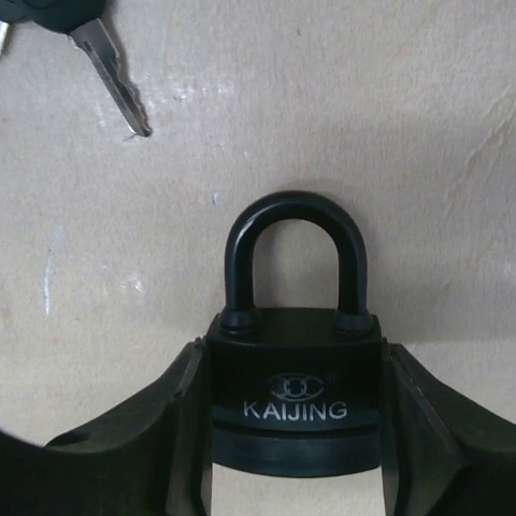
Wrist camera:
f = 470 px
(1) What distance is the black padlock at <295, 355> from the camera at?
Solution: 5.0 in
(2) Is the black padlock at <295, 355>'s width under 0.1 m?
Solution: yep
